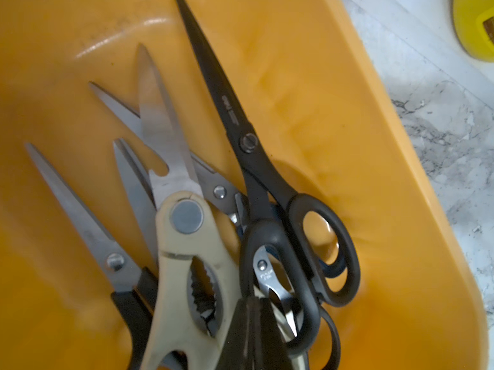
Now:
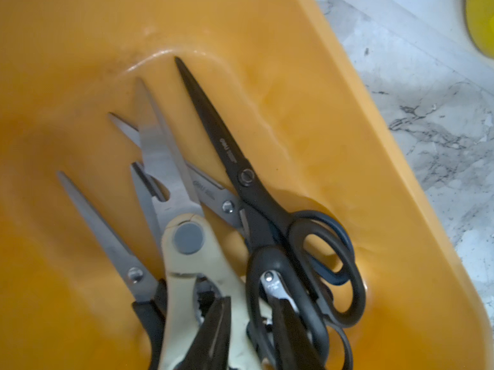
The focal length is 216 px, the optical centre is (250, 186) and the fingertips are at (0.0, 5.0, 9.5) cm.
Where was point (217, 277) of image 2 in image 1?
[214, 261]
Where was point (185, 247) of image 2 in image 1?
[182, 226]
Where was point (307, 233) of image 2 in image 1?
[308, 209]
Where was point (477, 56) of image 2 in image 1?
[462, 55]
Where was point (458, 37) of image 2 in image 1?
[445, 35]
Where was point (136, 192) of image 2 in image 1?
[119, 172]
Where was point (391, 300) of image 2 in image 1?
[382, 290]
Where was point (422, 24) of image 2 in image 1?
[413, 19]
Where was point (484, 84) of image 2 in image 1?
[467, 84]
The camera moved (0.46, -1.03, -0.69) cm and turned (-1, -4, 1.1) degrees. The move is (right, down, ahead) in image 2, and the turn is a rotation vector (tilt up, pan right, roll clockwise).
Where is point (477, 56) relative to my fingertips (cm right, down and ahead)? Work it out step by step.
Same point in image 1: (462, 55)
Lens distortion: small
With the camera's turn undone = (462, 55) rotated by (1, 4, -1.1) degrees = (494, 35)
Shift in y = 35 - 56 = -21 px
Pixels from centre = 35 - 186 = -151 px
Depth = (focal length × move down - pixels from centre × move ahead) / shift = (216 × (-1.03) - (-151) × (-0.69)) / (-21) = (-222.48 - 104.19) / (-21) = -326.67 / (-21) = 15.6 cm
Right of the camera ≈ 16.4 cm
Down from the camera ≈ -8.9 cm
From the fingertips = (right, down, depth) - fingertips = (16.4, -8.9, 15.6) - (0.0, 5.0, 9.5) = (16.4, -13.9, 6.1) cm
Would closing now pinch that exact spot? no
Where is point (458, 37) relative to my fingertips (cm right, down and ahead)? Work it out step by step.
Same point in image 1: (445, 35)
Lens distortion: small
With the camera's turn undone = (445, 35) rotated by (1, 4, -1.1) degrees = (474, 14)
Shift in y = 14 - 37 = -23 px
Pixels from centre = 14 - 186 = -172 px
Depth = (focal length × move down - pixels from centre × move ahead) / shift = (216 × (-1.03) - (-172) × (-0.69)) / (-23) = (-222.48 - 118.68) / (-23) = -341.16 / (-23) = 14.8 cm
Right of the camera ≈ 14.3 cm
Down from the camera ≈ -9.6 cm
From the fingertips = (right, down, depth) - fingertips = (14.3, -9.6, 14.8) - (0.0, 5.0, 9.5) = (14.3, -14.6, 5.3) cm
Would closing now pinch that exact spot? no
